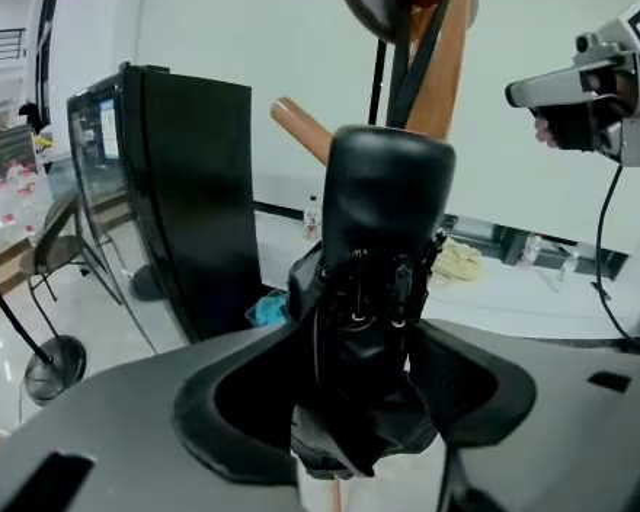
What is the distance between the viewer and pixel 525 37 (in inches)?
13.59

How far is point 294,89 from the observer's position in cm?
81.7

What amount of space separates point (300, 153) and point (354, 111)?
1.073ft

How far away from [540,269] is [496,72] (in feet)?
3.292

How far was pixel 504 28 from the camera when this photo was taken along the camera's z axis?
36.7 centimetres

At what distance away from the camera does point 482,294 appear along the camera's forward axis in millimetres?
762

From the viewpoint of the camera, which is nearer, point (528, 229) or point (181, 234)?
point (181, 234)

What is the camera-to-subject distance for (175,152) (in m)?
0.399

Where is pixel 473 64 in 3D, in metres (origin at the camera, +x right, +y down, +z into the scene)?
(0.569, -0.717, 0.505)

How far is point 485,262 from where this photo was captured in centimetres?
89.4

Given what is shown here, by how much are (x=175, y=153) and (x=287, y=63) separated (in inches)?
29.52

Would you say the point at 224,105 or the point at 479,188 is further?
the point at 479,188

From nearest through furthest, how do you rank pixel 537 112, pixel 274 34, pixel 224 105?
pixel 537 112 < pixel 224 105 < pixel 274 34

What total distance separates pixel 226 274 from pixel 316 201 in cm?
52.1

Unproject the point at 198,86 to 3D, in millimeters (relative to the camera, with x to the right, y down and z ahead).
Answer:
(-284, -352, 373)

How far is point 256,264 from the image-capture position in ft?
2.866

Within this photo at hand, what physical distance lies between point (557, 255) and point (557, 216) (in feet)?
1.012

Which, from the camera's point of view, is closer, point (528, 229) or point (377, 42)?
point (377, 42)

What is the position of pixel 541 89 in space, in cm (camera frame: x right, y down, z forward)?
(18.4, -13.4, 9.2)

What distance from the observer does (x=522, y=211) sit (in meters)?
0.727

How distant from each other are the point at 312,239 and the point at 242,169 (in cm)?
53.2

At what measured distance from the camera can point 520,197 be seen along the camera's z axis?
70.0 centimetres

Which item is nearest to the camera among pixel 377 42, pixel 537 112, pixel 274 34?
pixel 537 112
